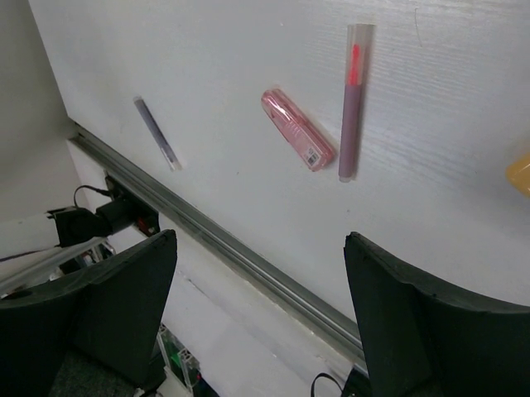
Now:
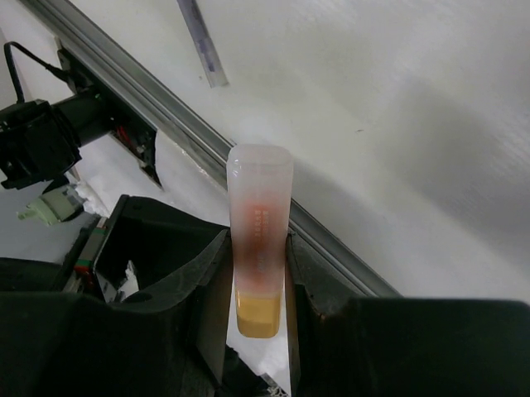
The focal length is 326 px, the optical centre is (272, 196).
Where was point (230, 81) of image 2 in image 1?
[183, 166]
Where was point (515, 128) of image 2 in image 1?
[282, 146]
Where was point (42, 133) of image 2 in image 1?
[87, 223]
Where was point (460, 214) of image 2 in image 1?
[293, 205]
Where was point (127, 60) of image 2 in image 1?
[138, 172]
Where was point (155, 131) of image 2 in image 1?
[157, 213]
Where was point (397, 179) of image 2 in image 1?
[262, 195]
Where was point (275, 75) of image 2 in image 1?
[197, 155]
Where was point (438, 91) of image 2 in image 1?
[251, 138]
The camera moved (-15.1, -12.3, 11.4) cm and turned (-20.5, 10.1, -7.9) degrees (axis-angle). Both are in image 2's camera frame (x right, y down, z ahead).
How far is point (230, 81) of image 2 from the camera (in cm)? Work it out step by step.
In image 1: (183, 166)
Lens distortion: small
With the camera's turn undone = (183, 166) rotated by (20.5, -10.1, 7.9) degrees = (117, 12)
Shift in x = 117 − 230 = -113 px
Pixels from centre = 117 − 272 = -155 px
Depth = (focal length × move right − pixels from centre × move ahead) / shift = (326 × (-15.1) − (-155) × 11.4) / (-113) = (-4922.6 − (-1767)) / (-113) = -3155.6 / (-113) = 27.9 cm
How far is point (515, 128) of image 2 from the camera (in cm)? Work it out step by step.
In image 1: (282, 146)
Lens distortion: small
With the camera's turn undone = (282, 146) rotated by (20.5, -10.1, 7.9) degrees = (238, 11)
Shift in x = 238 − 515 = -277 px
Pixels from centre = 238 − 272 = -34 px
Depth = (focal length × move right − pixels from centre × move ahead) / shift = (326 × (-15.1) − (-34) × 11.4) / (-277) = (-4922.6 − (-387.6)) / (-277) = -4535 / (-277) = 16.4 cm
